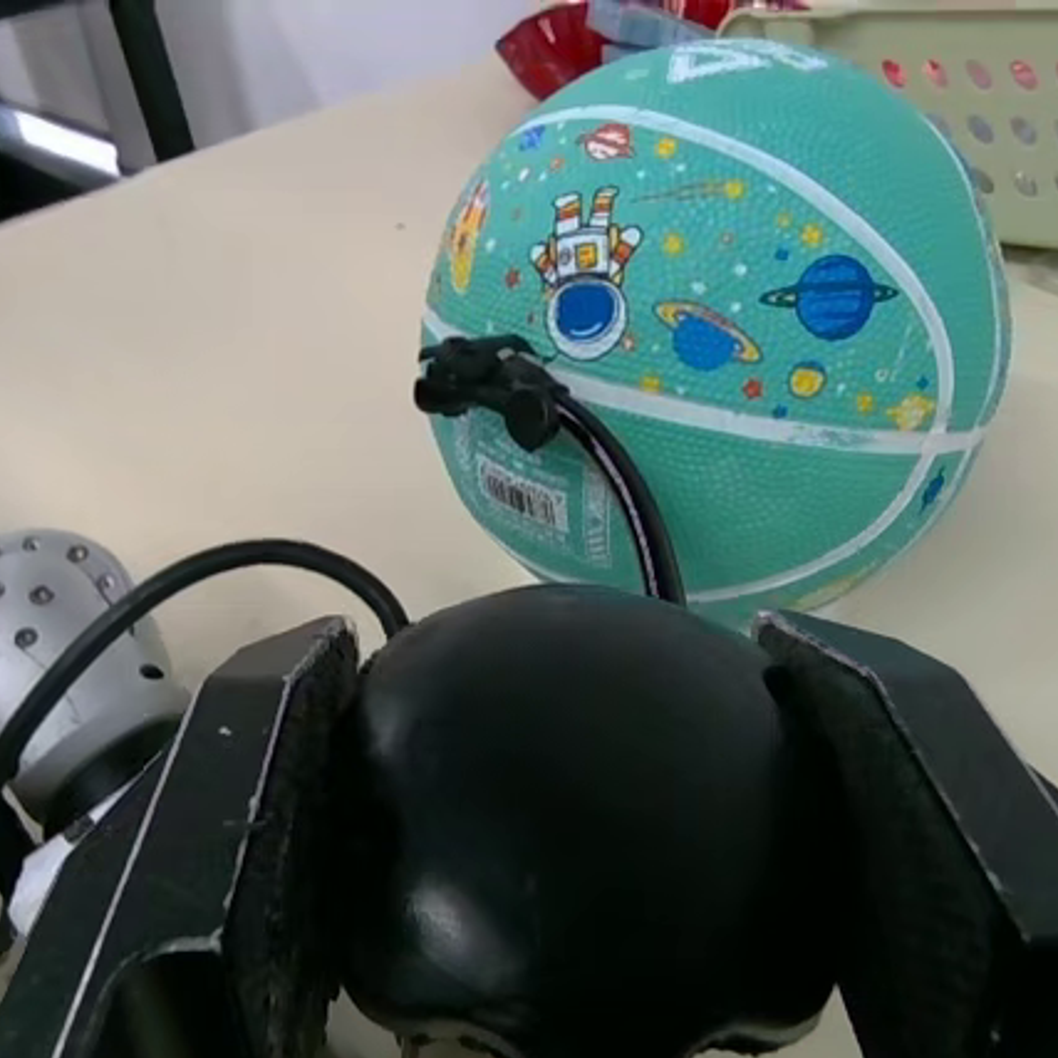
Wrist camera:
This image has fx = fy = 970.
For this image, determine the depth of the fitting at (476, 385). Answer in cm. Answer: In camera coordinates, the fitting at (476, 385) has a depth of 20.9 cm.
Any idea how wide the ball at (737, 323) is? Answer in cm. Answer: The breadth of the ball at (737, 323) is about 13.4 cm.
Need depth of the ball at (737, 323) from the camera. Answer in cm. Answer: The ball at (737, 323) appears at a camera distance of 20.2 cm.
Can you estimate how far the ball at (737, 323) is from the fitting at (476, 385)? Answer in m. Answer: The fitting at (476, 385) and the ball at (737, 323) are 0.056 m apart.
